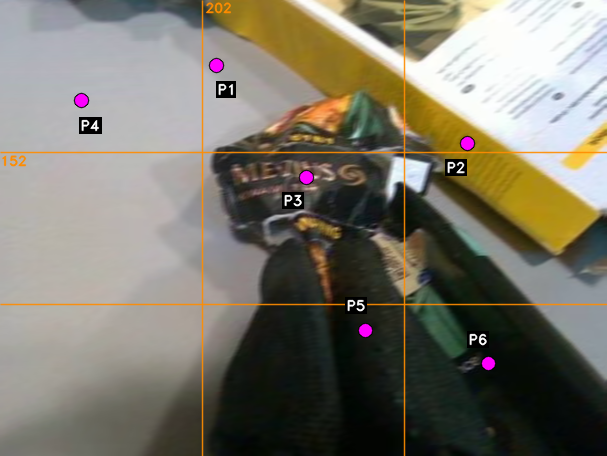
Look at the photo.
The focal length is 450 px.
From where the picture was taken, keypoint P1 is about 17 cm away.
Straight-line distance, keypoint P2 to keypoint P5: 8 cm.
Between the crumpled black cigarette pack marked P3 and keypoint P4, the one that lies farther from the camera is keypoint P4.
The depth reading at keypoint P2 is 13 cm.
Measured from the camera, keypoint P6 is 10 cm away.
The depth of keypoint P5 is 7 cm.
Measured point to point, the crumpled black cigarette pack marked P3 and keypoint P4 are 9 cm apart.
